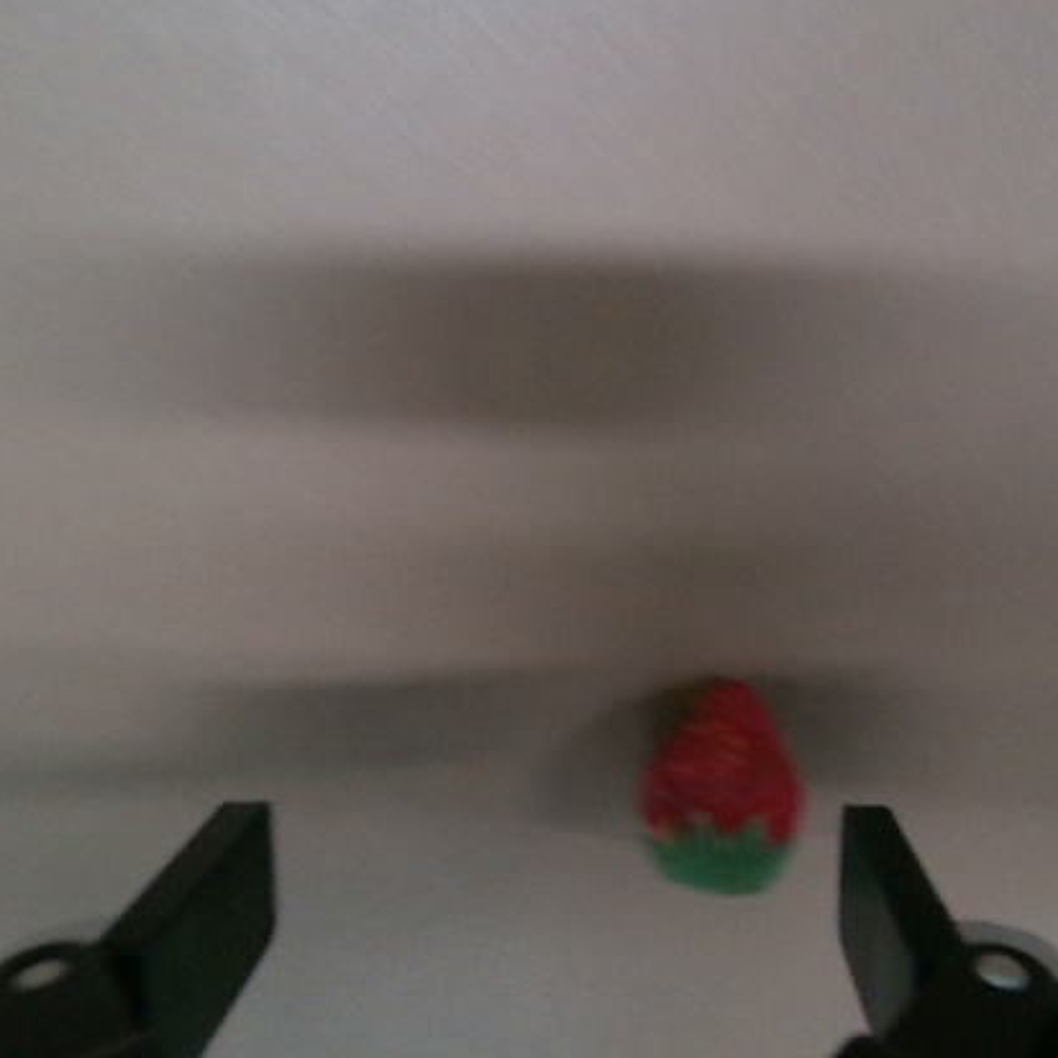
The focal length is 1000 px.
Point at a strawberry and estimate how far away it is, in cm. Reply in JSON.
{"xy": [718, 787], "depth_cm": 18.6}
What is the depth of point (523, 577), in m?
0.193
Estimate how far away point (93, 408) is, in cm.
17.5
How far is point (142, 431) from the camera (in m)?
0.177
